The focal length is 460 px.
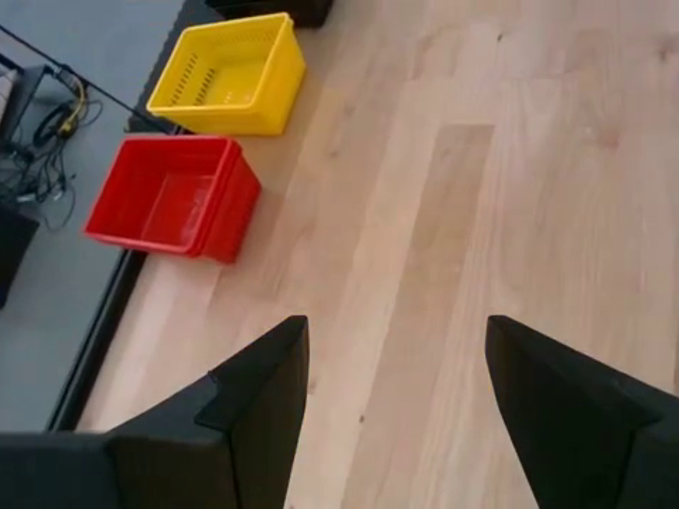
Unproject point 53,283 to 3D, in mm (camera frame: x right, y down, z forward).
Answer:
(-1302, 132, 2118)

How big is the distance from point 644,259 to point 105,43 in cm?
308.4

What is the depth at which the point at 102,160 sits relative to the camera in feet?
7.592

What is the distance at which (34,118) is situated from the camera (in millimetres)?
2744

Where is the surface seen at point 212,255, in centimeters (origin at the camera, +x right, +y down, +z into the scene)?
(-11.3, 0.1, 41.4)

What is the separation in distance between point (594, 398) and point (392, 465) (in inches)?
11.17

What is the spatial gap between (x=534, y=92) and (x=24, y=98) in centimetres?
315.0

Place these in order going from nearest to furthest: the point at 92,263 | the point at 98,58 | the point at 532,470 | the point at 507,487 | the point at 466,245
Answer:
the point at 532,470 < the point at 507,487 < the point at 466,245 < the point at 92,263 < the point at 98,58

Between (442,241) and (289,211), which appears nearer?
(442,241)

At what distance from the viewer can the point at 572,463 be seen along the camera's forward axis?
0.069 metres

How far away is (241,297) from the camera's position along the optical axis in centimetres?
43.2

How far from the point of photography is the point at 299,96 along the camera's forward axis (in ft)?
1.633

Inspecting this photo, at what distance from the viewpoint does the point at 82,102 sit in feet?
8.410

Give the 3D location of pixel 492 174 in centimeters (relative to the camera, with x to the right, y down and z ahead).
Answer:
(12.3, -6.4, 36.3)

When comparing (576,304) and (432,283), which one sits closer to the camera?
(576,304)

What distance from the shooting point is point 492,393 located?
0.304 metres

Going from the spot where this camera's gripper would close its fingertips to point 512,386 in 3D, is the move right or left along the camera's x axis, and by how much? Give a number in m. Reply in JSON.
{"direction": "right", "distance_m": 0.020}

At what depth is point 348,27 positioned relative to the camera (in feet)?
1.655

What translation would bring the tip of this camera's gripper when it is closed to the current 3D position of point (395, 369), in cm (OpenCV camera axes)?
(2.8, 6.6, 23.2)

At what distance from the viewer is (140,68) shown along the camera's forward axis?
2.410m

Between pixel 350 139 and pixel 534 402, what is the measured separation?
0.389 metres

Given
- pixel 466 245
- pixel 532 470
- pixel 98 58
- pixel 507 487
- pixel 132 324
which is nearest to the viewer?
pixel 532 470

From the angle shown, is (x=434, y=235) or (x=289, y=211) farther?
(x=289, y=211)

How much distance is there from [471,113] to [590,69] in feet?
0.318

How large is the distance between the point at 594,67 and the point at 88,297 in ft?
6.819

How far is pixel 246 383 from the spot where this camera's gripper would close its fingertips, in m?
0.047

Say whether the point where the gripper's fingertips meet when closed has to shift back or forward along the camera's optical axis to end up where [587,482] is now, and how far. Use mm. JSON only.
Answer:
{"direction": "back", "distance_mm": 44}
